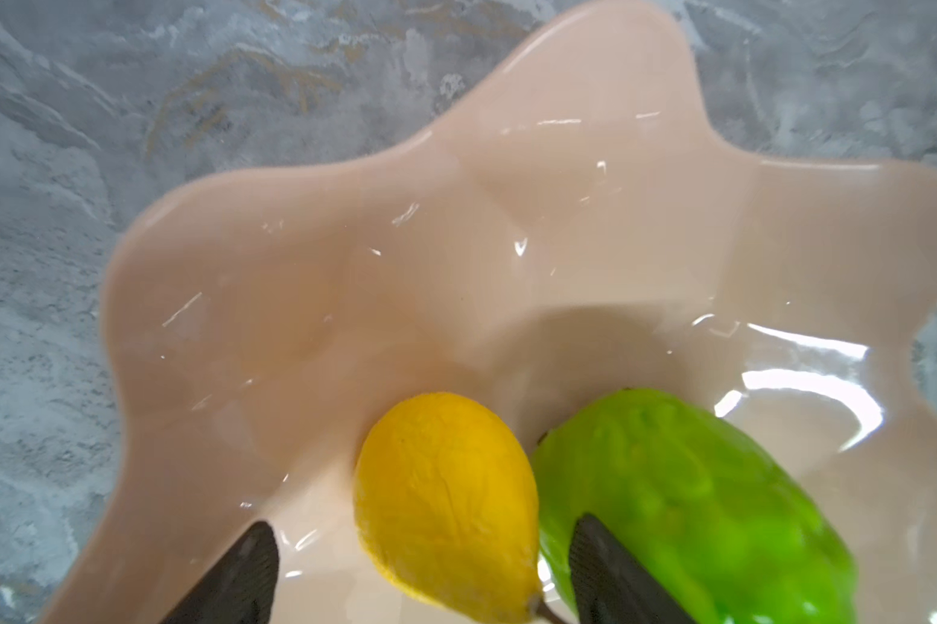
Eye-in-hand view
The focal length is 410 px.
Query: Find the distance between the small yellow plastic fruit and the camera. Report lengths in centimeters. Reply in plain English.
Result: It's about 9.8 cm away.
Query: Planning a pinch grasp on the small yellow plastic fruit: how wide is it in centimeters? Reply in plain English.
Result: 4.7 cm, roughly.
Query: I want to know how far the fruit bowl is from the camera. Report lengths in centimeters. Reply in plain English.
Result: Estimated at 12.3 cm.
